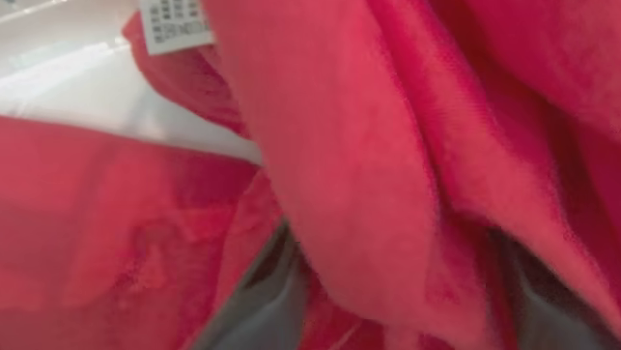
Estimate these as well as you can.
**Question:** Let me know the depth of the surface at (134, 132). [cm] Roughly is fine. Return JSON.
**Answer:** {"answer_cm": 16}

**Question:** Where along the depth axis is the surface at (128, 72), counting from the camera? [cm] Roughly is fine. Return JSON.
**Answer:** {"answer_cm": 15}

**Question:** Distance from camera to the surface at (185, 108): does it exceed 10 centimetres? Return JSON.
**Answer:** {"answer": true}

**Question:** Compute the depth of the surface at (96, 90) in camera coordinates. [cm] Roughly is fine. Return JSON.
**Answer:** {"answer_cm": 15}

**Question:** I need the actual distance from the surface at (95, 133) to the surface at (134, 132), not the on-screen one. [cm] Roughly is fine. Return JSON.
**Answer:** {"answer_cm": 1}

